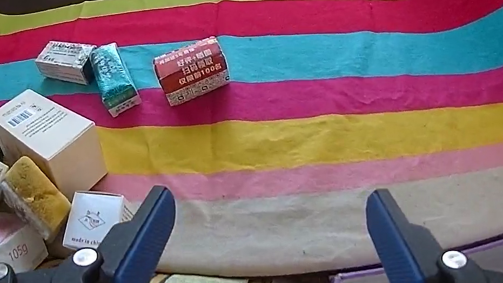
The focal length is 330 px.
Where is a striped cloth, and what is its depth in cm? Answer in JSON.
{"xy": [266, 112], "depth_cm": 27.9}
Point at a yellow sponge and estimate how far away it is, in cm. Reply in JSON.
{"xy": [32, 193], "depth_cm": 16.4}
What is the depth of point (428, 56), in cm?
32.2
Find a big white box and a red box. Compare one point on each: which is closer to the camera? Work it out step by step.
Big white box: at (49, 139), depth ≈ 19.4 cm
Red box: at (190, 71), depth ≈ 25.7 cm
Compare the depths: 19.4 < 25.7
Closer to the camera: big white box
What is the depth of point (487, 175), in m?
0.235
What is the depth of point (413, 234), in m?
0.084
